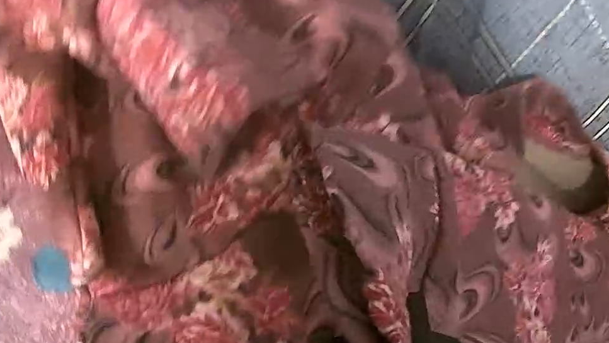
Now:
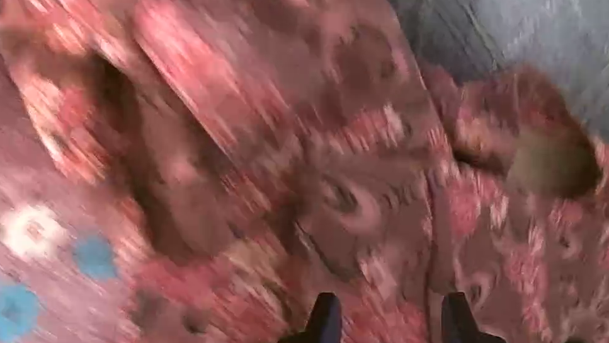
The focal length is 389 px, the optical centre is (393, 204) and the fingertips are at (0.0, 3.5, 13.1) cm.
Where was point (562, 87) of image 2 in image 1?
[575, 101]
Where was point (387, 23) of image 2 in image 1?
[385, 26]
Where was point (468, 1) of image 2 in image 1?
[477, 8]
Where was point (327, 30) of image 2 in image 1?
[319, 31]
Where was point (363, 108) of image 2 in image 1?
[354, 116]
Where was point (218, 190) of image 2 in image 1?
[182, 201]
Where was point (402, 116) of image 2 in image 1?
[399, 128]
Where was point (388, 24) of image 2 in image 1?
[387, 27]
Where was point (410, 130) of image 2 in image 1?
[405, 142]
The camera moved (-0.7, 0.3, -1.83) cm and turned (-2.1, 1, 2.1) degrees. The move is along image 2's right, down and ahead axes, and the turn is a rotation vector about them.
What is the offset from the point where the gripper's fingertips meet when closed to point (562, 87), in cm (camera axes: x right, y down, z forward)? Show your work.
Match in image 1: (575, 101)
Lens distortion: too large to triangulate
Depth by eye ≈ 23.6 cm
Right of the camera ≈ 11.4 cm
Down from the camera ≈ -7.9 cm
From the fingertips = (right, down, depth) − fingertips = (11.4, -7.9, 23.6) − (0.0, 3.5, 13.1) = (11.4, -11.4, 10.5) cm
If I closed now, would that point be between the fingertips? no
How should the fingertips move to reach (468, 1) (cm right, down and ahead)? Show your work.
Match in image 1: (477, 8)
Lens distortion: too large to triangulate
Depth by eye ≈ 20.5 cm
Right of the camera ≈ 4.5 cm
Down from the camera ≈ -12.0 cm
From the fingertips = (right, down, depth) − fingertips = (4.5, -12.0, 20.5) − (0.0, 3.5, 13.1) = (4.5, -15.5, 7.4) cm
If I closed now, would that point be between the fingertips? no
